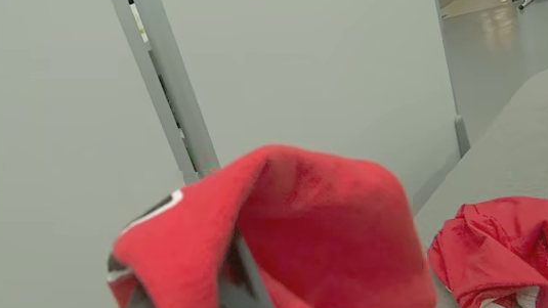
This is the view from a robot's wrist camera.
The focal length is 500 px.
depth to pixel column 392, row 297: 13.9 cm
pixel column 244, row 117/pixel column 13, row 89 closer to camera: pixel column 13, row 89
range delta pixel column 293, row 97 minus pixel column 371, row 254: 87.5 cm
pixel column 464, row 57 farther than pixel column 90, row 220 by: 277.5 cm
pixel column 392, row 297 → pixel column 13, row 89 length: 57.0 cm
